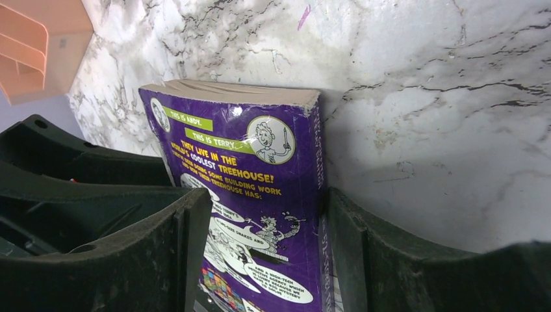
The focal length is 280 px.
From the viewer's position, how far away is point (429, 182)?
0.363ft

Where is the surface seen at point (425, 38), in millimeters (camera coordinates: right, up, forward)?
(49, 39, 92)

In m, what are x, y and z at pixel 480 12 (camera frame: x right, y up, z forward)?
(0.059, 0.042, 0.080)

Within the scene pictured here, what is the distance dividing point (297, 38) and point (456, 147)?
0.08m

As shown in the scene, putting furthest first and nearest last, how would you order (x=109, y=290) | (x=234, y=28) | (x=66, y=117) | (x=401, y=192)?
1. (x=66, y=117)
2. (x=234, y=28)
3. (x=401, y=192)
4. (x=109, y=290)

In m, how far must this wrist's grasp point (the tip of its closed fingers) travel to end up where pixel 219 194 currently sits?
0.03

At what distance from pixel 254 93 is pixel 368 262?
0.09 metres

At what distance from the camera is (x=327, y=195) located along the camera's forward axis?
139 mm

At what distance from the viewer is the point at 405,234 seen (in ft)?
0.27

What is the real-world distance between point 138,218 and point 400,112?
167 mm

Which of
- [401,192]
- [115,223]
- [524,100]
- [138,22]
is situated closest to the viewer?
[524,100]

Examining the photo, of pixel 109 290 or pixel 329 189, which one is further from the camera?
pixel 329 189

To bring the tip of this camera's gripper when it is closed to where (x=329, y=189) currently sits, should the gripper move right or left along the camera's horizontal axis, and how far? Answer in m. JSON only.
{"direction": "right", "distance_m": 0.031}

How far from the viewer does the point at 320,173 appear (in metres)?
0.13

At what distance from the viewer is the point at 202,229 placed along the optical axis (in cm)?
13.2

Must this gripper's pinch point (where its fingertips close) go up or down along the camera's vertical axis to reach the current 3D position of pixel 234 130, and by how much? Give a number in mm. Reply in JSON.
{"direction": "up", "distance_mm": 31}

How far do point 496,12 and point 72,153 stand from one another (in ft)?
0.81

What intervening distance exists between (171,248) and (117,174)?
14.8cm

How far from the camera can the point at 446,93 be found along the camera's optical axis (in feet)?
0.31

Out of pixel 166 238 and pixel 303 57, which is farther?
pixel 303 57

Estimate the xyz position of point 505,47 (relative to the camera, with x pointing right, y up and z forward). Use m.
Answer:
(0.065, 0.031, 0.079)

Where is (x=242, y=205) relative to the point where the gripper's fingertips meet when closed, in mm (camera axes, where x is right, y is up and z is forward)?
(-14, -7, 6)

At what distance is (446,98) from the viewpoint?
9.5 centimetres

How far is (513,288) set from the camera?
3.4cm

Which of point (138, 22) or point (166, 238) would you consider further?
point (138, 22)

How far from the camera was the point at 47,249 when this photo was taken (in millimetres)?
164

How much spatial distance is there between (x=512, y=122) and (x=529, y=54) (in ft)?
0.07
